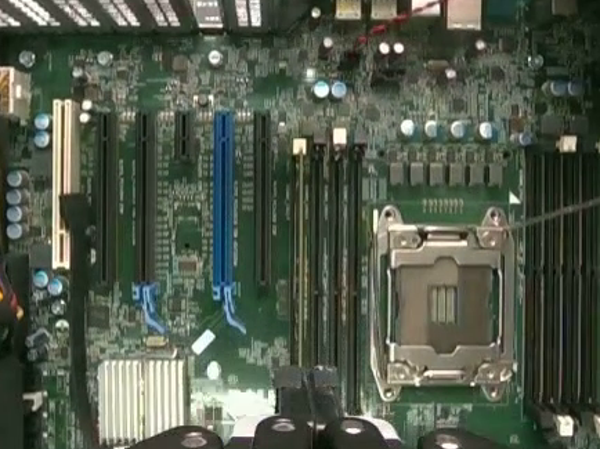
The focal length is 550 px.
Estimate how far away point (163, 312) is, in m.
0.291
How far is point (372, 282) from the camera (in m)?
0.291
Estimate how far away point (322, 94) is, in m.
0.283
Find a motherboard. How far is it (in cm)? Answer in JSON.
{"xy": [315, 194], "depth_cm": 28.8}
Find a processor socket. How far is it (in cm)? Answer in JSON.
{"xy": [441, 279], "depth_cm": 28.8}
